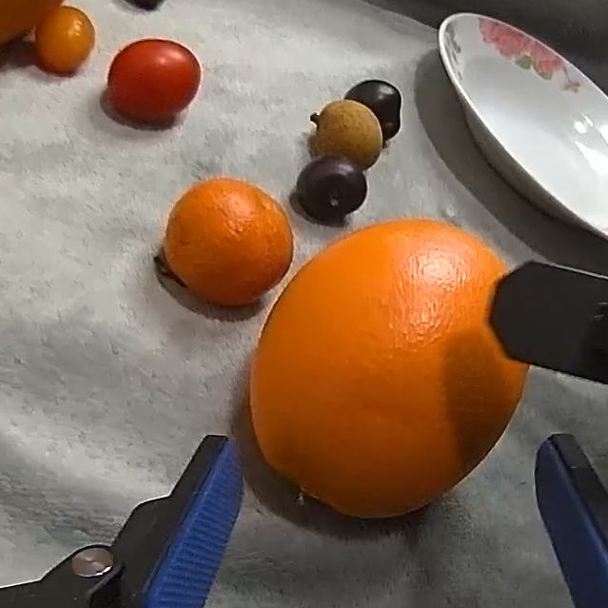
1. To bring the large orange at pixel <384, 384> horizontally closer to the red tomato at pixel <157, 75>, is moving it rightward in the image the wrong way?
yes
2. If this photo were flipped top-to-bottom, which side of the large orange at pixel <384, 384> would the red tomato at pixel <157, 75> be on: right or left?
left
3. If the red tomato at pixel <157, 75> were put where the large orange at pixel <384, 384> is and the large orange at pixel <384, 384> where the red tomato at pixel <157, 75> is, would the large orange at pixel <384, 384> be moving away from the camera?
yes
4. Which would need a bigger patch of clear table to be put down, the large orange at pixel <384, 384> or the red tomato at pixel <157, 75>?
the large orange
5. Which of the large orange at pixel <384, 384> or the red tomato at pixel <157, 75> could the wrist camera touch with a longer straight move?
the red tomato
